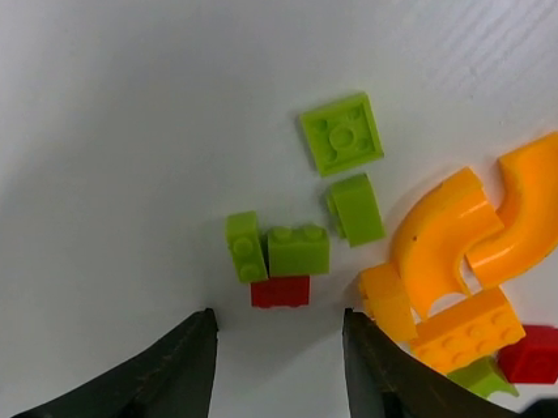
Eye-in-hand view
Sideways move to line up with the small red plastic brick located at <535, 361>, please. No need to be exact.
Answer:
Right 0.08 m
